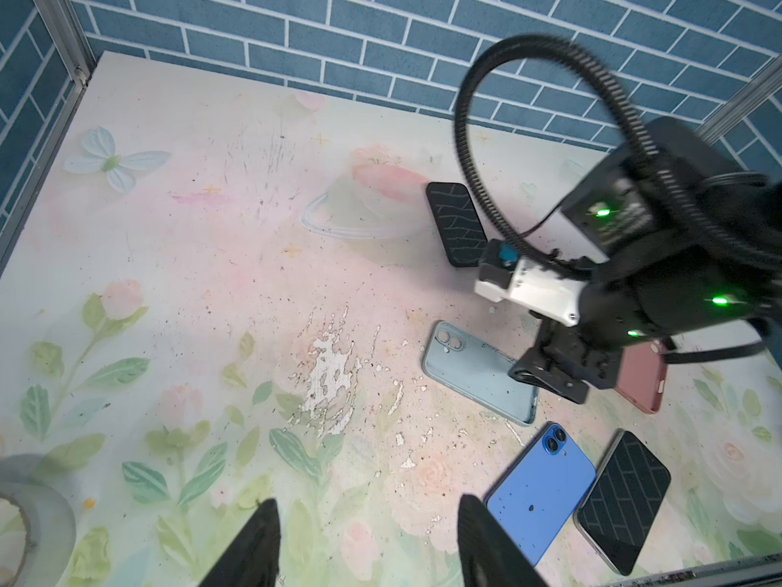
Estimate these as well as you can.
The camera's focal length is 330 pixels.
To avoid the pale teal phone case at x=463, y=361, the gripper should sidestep left.
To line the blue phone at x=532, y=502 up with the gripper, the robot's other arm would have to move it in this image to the left.
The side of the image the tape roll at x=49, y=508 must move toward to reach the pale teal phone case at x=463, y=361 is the right.
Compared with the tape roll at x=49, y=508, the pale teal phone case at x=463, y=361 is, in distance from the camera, farther.
